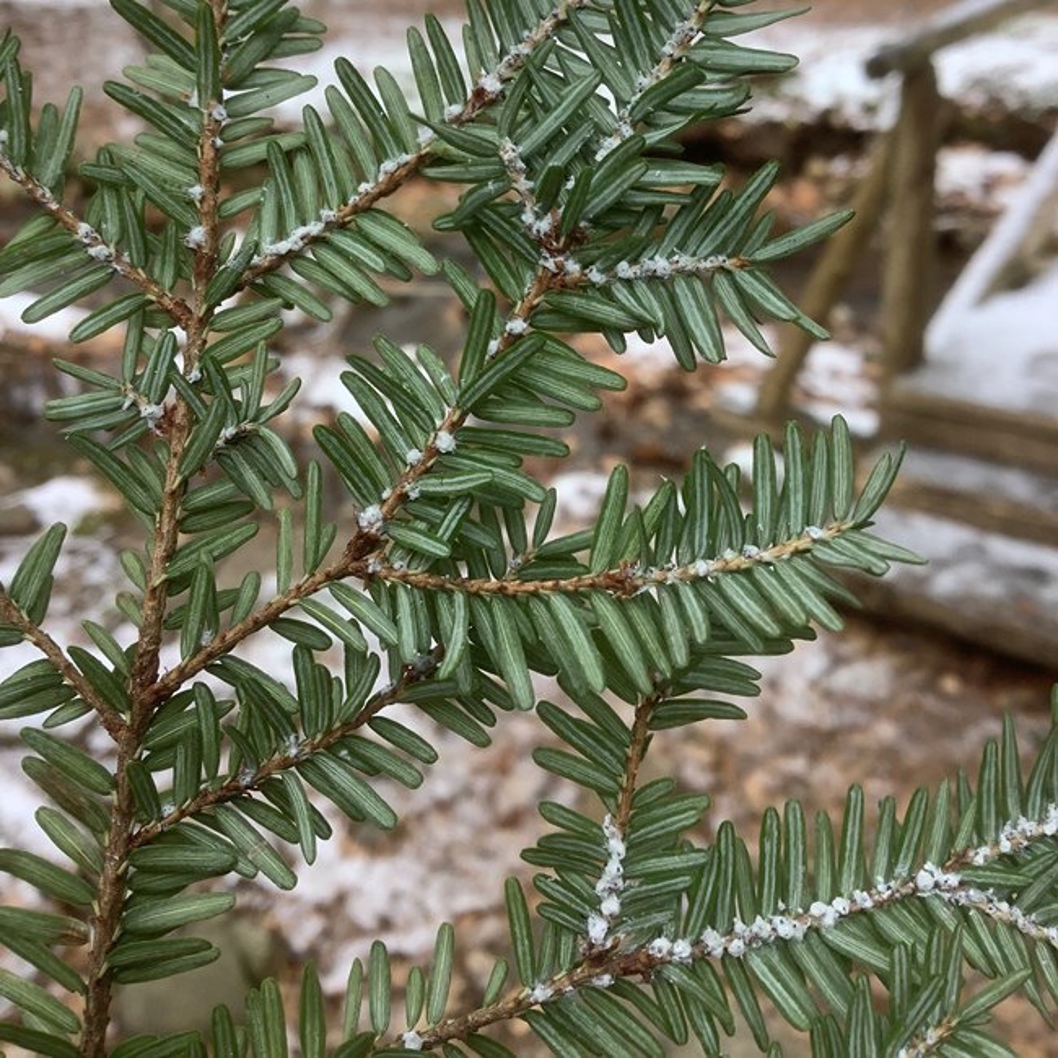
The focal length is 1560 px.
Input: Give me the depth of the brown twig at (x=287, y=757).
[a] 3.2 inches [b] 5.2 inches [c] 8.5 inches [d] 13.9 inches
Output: c
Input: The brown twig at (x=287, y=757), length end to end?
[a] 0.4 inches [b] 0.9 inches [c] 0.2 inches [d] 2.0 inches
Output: d
